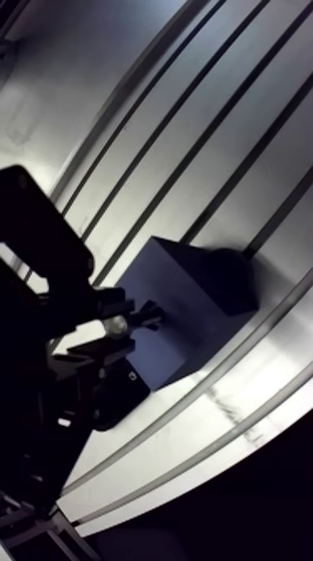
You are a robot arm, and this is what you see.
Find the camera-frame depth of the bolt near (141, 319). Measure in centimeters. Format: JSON {"answer_cm": 18.6}
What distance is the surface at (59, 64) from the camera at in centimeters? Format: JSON {"answer_cm": 39.4}
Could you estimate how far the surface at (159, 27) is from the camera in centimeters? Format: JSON {"answer_cm": 29.1}
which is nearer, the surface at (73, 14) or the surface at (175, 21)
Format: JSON {"answer": "surface at (175, 21)"}
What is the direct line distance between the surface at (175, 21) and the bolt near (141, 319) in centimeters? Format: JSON {"answer_cm": 32.8}
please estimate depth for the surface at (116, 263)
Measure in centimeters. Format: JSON {"answer_cm": 31.9}
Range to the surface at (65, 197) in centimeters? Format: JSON {"answer_cm": 37.0}
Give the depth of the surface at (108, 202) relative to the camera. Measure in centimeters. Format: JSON {"answer_cm": 33.6}
